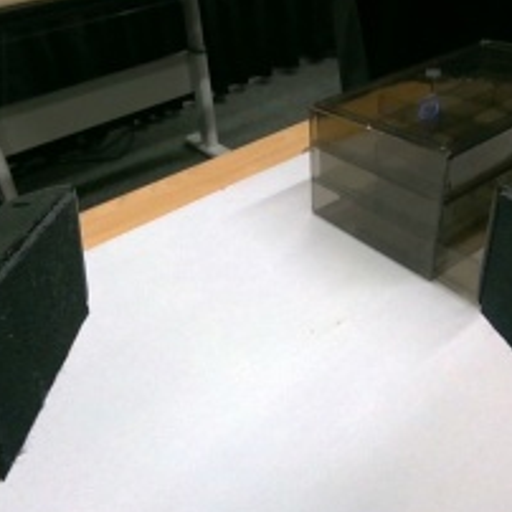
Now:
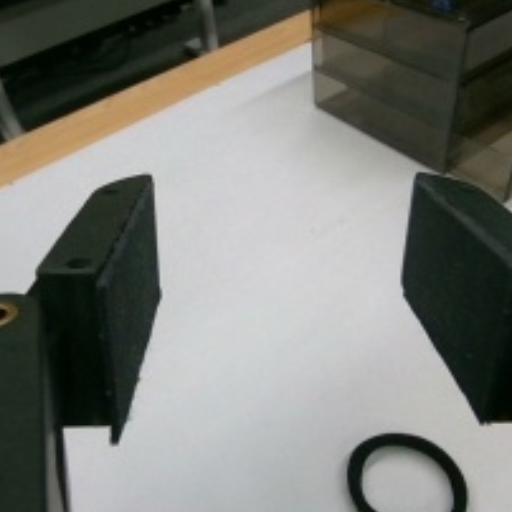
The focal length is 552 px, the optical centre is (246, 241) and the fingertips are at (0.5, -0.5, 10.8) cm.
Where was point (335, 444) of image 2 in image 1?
out of view
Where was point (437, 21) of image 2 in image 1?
[422, 148]
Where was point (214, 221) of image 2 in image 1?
[218, 319]
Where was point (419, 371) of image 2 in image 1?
[417, 471]
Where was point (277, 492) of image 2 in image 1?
out of view
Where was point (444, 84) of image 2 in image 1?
[430, 202]
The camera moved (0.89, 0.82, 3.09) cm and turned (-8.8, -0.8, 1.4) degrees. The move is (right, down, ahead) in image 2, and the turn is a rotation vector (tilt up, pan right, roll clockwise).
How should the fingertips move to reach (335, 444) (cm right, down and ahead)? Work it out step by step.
Match in image 1: out of view, so can't triangulate
Estimated depth ≈ 24.4 cm
Right of the camera = (x - centre x) · depth / focal length = (335 - 246) · 24.4 / 552 = 3.9 cm
Down from the camera = (y - centre y) · depth / focal length = (444 - 241) · 24.4 / 552 = 9.0 cm
From the fingertips = (right, down, depth) - fingertips = (3.9, 9.0, 24.4) - (0.5, -0.5, 10.8) = (3.4, 9.5, 13.6) cm
If I closed now, would that point be between the fingertips? no
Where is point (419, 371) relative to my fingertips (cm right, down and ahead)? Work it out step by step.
Match in image 1: (417, 471)
Lens distortion: small
Without the rotation = (417, 471) rotated by (8.8, 0.8, -1.4) degrees = (421, 373)
Disparity in x = 421 - 419 = 2 px, too small to triangulate
Estimated depth ≈ 26.6 cm
Right of the camera = (x - centre x) · depth / focal length = (419 - 246) · 26.6 / 552 = 8.3 cm
Down from the camera = (y - centre y) · depth / focal length = (371 - 241) · 26.6 / 552 = 6.3 cm
From the fingertips = (right, down, depth) - fingertips = (8.3, 6.3, 26.6) - (0.5, -0.5, 10.8) = (7.8, 6.8, 15.8) cm
If I closed now, would that point be between the fingertips? no
